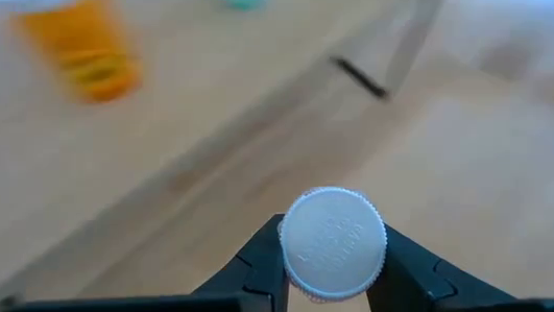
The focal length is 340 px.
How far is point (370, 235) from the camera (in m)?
0.087
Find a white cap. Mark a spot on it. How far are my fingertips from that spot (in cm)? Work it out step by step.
Where the fingertips would meet: at (327, 236), depth ≈ 11.0 cm
White cap: at (333, 244), depth ≈ 8.7 cm
Ahead = object depth - fingertip depth = 8.7 - 11.0 = -2.3 cm
Right of the fingertips ≈ -0.1 cm
Down from the fingertips ≈ -0.2 cm
Total distance = √(ahead² + right² + down²) = √((-2.3)² + (-0.1)² + (-0.2)²) = 2.3 cm
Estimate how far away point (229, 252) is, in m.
0.301
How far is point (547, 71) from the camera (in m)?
0.407
